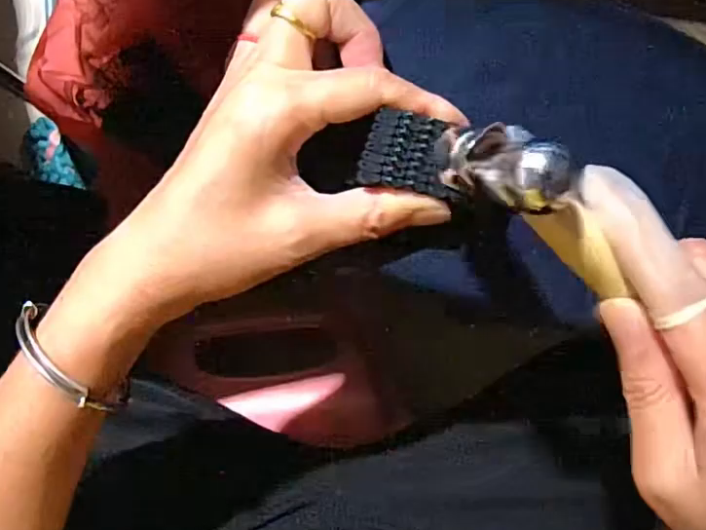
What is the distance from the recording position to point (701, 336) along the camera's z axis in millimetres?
135

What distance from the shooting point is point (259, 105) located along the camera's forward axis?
187 mm

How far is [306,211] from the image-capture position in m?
0.20

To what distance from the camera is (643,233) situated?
147 millimetres

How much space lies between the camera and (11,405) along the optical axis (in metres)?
0.21

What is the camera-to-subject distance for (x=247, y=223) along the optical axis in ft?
0.64

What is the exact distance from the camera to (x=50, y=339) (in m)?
0.21

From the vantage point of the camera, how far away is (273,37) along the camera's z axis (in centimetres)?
19.8

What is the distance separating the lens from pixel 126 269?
20.0 centimetres
